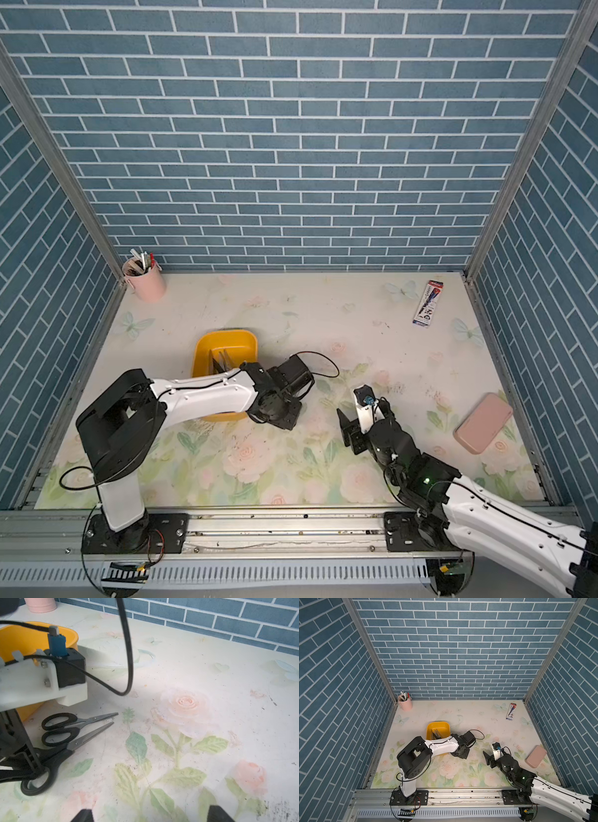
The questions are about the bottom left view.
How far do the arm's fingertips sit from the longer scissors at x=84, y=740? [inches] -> About 7.4 in.
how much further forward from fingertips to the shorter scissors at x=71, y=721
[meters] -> About 0.180 m.
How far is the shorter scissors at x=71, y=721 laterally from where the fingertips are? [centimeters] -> 12.6 cm left.
